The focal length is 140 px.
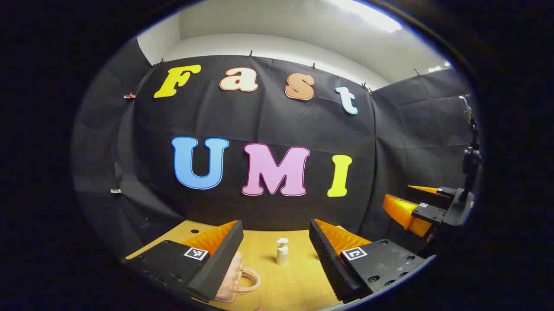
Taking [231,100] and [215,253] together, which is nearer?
[215,253]

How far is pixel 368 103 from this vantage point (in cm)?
86.4

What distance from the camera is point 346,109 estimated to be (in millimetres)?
832

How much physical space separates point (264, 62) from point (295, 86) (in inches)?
12.44

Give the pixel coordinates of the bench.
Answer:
(294, 285)

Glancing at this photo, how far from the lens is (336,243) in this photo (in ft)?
0.28

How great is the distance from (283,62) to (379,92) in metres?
0.86

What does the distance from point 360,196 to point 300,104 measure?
820mm

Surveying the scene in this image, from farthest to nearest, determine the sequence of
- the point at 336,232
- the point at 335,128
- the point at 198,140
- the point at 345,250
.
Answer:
1. the point at 335,128
2. the point at 198,140
3. the point at 336,232
4. the point at 345,250

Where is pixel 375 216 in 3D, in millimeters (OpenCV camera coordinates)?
(744, 515, 812)

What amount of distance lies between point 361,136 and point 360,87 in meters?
0.49

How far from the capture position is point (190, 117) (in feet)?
2.12

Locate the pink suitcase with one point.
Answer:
[236,276]

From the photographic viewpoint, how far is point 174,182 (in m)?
0.64

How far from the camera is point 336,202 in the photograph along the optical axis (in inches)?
32.38

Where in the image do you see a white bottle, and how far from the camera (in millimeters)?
(281, 251), 440 millimeters

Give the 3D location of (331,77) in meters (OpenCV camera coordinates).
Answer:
(0.376, -0.678, 0.815)

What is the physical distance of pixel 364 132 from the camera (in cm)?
84.6

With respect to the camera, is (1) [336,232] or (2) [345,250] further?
(1) [336,232]

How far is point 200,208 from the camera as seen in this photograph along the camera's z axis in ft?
2.33
